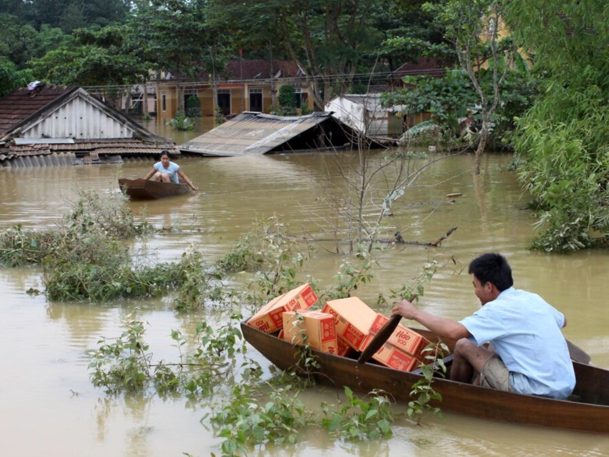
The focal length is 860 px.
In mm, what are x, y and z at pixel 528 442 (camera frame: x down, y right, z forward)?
(1297, 1356, 5215)

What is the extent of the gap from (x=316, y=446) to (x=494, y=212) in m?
9.56

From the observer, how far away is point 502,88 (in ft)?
75.7

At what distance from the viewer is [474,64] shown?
25801 mm

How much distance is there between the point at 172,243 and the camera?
470 inches

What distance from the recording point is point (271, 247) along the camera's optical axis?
7813 millimetres

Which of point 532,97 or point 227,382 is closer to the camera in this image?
point 227,382

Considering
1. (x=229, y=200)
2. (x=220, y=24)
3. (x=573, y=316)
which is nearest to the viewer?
(x=573, y=316)

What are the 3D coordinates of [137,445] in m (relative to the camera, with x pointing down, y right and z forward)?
(1.36, -1.05, 5.42)

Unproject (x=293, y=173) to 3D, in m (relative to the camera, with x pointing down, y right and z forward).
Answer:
(-1.37, -0.28, 21.63)

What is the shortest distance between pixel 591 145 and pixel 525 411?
7312mm

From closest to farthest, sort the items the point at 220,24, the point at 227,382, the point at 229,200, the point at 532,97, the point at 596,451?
the point at 596,451, the point at 227,382, the point at 229,200, the point at 532,97, the point at 220,24

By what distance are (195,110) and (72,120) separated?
23.0 metres

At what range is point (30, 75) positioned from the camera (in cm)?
2905

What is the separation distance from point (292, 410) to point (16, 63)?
2046 inches

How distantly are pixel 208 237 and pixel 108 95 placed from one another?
3163 centimetres

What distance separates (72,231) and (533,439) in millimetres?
6184

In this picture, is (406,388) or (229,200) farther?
(229,200)

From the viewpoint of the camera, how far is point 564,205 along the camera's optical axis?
10689 millimetres

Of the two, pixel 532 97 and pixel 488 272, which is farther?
pixel 532 97

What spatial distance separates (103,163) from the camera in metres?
25.3

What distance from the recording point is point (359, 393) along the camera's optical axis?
5957 millimetres

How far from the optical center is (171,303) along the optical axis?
877 cm
